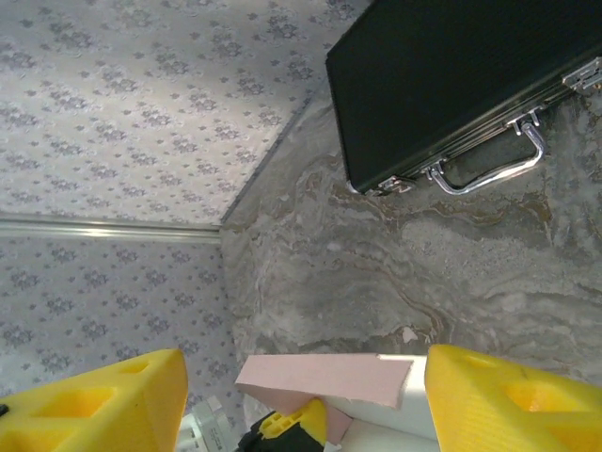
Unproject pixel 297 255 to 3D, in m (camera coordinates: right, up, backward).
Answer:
(-0.008, -0.051, -0.650)

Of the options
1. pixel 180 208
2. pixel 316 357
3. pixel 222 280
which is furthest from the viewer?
pixel 222 280

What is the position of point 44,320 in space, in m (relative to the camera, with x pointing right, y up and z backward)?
(-0.523, -0.191, -0.738)

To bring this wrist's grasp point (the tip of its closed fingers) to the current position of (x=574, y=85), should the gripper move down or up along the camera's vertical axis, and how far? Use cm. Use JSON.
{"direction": "up", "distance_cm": 14.0}

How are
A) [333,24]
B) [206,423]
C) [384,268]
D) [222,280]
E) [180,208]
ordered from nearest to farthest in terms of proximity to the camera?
[206,423]
[384,268]
[333,24]
[180,208]
[222,280]

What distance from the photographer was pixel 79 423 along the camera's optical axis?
0.197 feet

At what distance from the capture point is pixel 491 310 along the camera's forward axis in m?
0.350

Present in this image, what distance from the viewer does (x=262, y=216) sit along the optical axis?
2.541 ft

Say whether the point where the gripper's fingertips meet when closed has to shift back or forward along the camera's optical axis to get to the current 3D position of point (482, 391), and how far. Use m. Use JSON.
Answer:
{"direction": "back", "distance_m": 0.026}

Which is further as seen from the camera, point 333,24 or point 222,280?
point 222,280

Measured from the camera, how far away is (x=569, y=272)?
29.7cm

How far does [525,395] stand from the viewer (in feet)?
0.237

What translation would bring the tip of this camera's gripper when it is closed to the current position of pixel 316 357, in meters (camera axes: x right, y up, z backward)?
(0.008, -0.052, -0.152)

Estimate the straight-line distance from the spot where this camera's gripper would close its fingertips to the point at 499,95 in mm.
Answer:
288

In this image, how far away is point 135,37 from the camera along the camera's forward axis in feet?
1.648

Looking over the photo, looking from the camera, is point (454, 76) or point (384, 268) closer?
point (454, 76)

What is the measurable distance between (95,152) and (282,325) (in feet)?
1.548

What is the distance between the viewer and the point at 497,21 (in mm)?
293

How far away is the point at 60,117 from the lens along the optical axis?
0.589 m

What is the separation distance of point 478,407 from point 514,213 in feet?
1.047

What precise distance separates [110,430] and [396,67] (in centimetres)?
40.1

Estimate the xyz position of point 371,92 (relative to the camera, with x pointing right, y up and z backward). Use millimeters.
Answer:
(77, 150, -412)

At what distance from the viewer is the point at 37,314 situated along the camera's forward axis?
736 mm

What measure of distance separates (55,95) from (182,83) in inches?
7.44

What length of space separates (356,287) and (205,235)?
0.594 metres

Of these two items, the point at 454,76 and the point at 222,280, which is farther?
the point at 222,280

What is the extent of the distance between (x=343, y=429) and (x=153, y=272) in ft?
2.206
